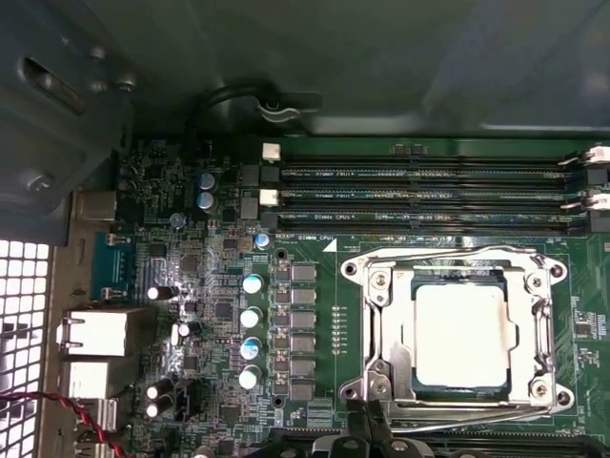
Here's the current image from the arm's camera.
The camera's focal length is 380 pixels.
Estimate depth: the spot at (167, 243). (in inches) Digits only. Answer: 7.0
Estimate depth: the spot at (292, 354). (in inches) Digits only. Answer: 6.6
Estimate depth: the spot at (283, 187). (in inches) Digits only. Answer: 6.9
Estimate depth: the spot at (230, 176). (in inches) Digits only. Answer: 7.1
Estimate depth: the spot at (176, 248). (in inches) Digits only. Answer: 7.0
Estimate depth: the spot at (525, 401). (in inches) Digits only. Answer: 6.3
